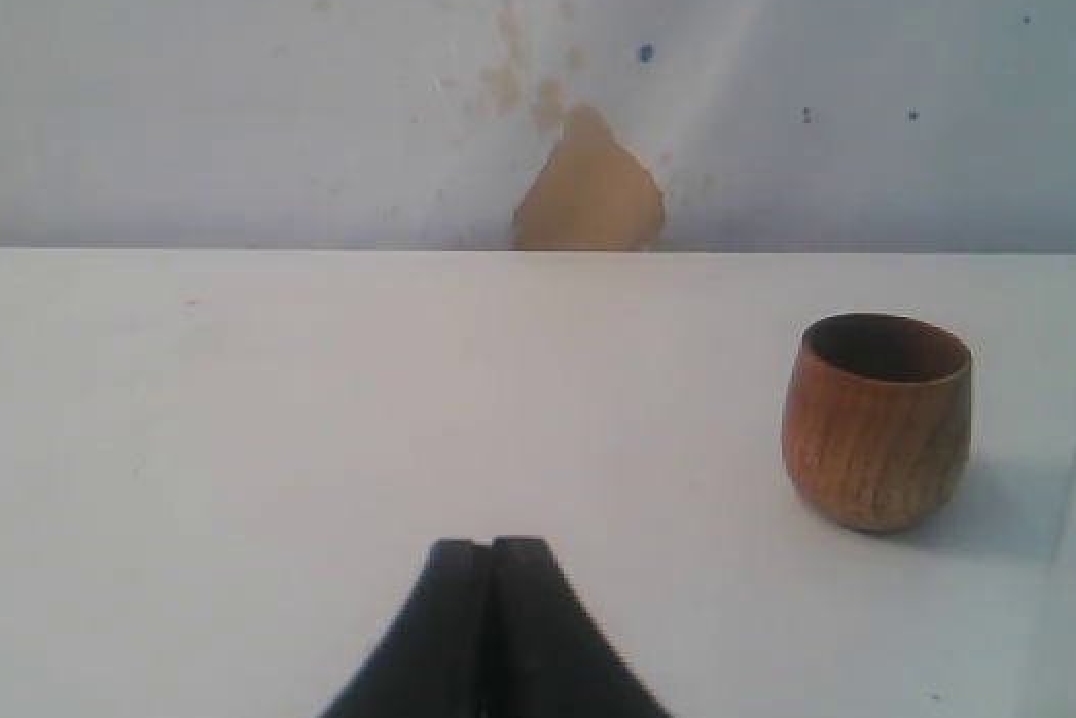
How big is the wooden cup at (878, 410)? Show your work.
True size ≈ 8.3 cm
Edges: (865, 532), (889, 315)
Apparent size = sqrt((889 - 865)^2 + (532 - 315)^2) = 218 px
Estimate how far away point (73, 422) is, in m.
0.472
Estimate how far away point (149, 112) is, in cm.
65.5
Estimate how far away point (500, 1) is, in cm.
60.2
